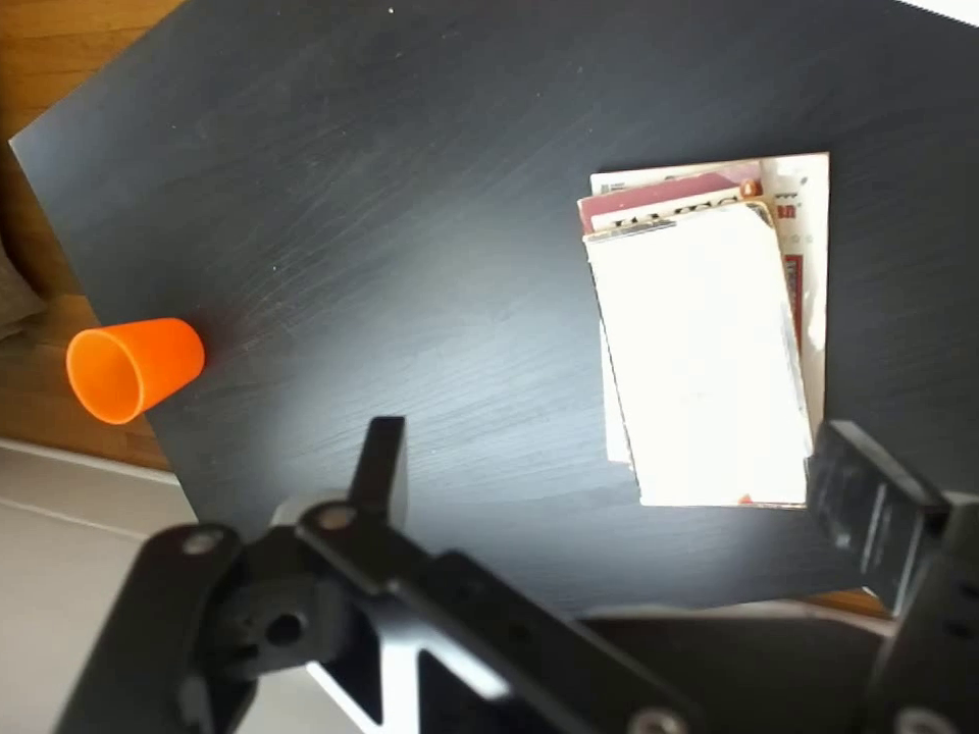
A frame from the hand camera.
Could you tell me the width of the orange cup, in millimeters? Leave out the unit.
74
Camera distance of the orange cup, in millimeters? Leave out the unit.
591
